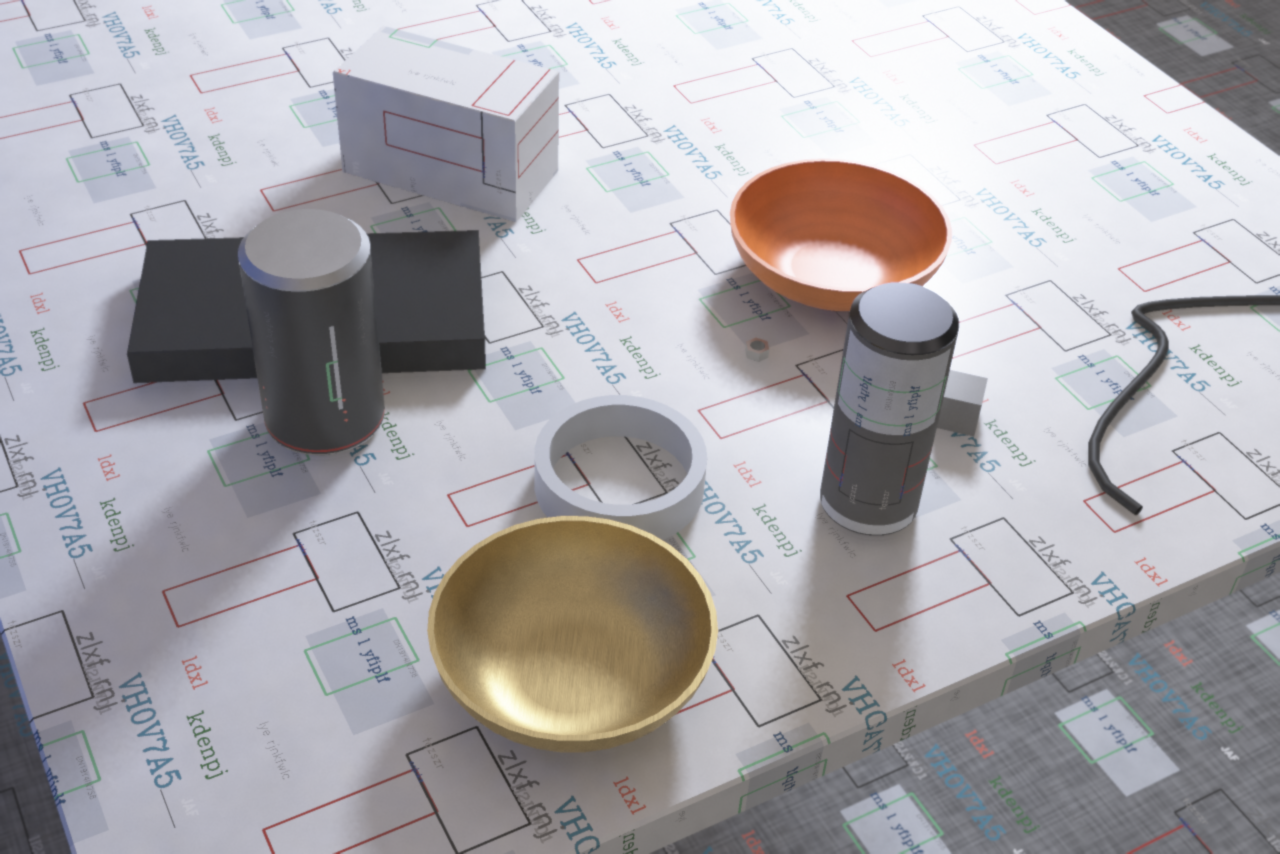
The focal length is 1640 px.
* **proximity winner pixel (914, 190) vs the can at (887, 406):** The can at (887, 406).
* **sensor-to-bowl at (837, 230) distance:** 1.05 meters.
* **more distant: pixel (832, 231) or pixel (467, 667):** Pixel (832, 231).
